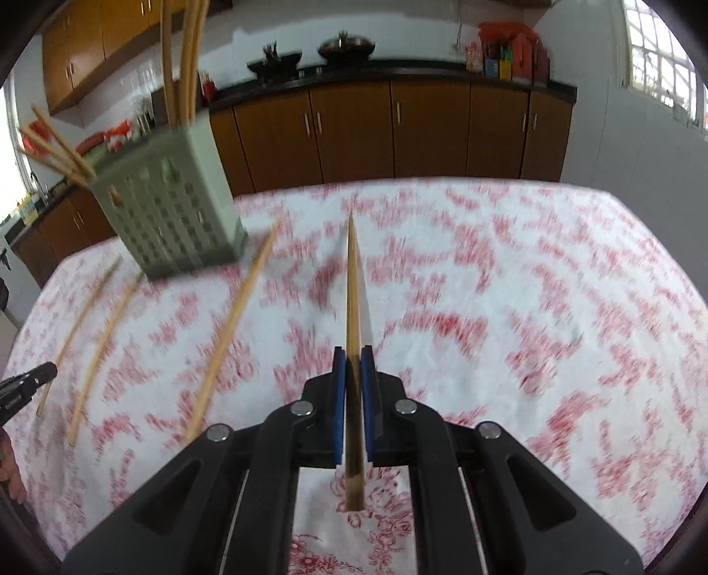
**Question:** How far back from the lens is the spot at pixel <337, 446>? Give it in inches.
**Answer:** 2.7 inches or so.

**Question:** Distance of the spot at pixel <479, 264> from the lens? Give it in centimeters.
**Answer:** Around 22.2 centimeters.

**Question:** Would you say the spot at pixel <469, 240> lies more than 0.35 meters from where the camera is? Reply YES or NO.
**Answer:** NO

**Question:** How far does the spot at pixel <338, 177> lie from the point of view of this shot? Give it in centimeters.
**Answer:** Depth: 134.5 centimeters.

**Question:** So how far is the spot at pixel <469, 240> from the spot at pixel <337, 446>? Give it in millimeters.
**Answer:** Approximately 234 millimeters.

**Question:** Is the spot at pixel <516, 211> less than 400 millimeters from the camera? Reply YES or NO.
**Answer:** YES

